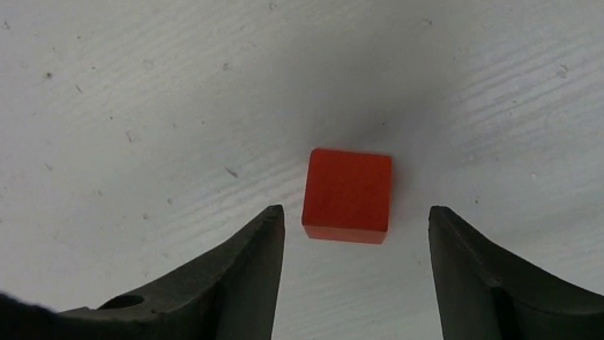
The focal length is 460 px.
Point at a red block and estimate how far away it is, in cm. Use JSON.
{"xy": [348, 185], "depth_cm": 15.9}
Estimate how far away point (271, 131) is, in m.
0.163
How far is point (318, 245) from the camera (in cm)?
18.2
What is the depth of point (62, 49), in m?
0.156
